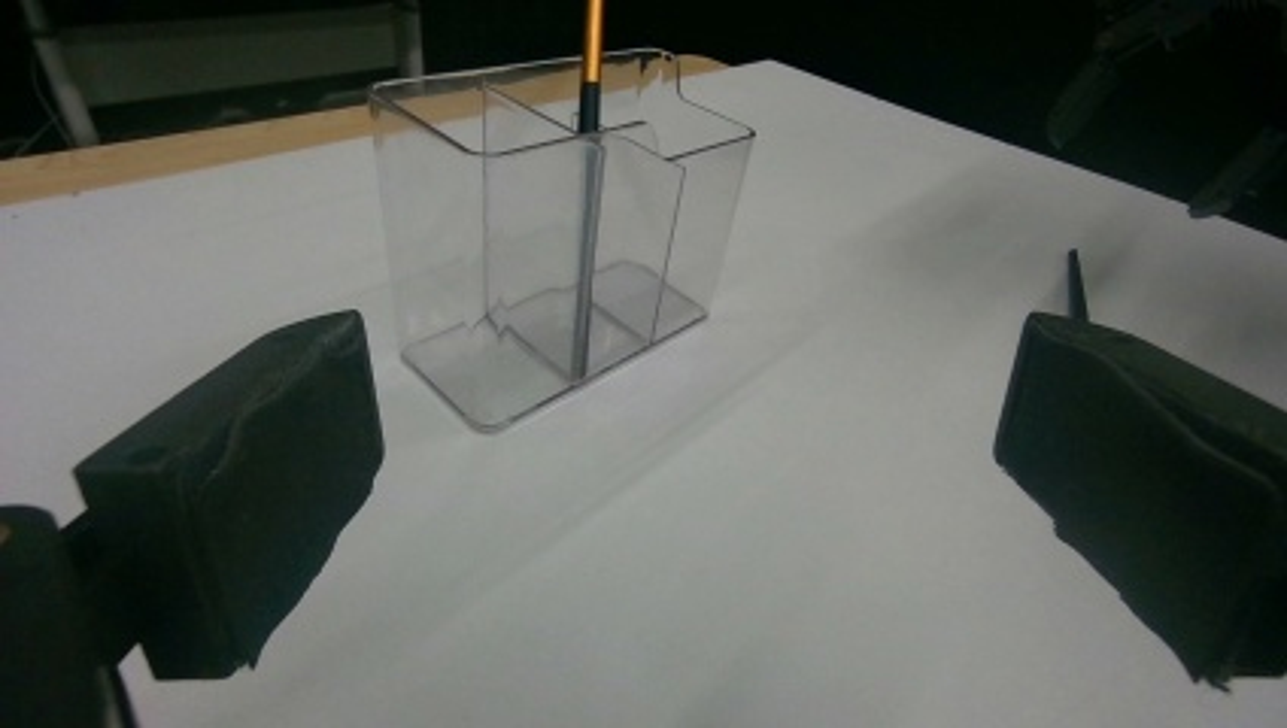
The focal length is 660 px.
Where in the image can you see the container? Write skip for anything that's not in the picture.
(563,229)
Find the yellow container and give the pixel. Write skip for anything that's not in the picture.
skip
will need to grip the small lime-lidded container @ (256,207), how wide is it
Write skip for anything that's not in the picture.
skip
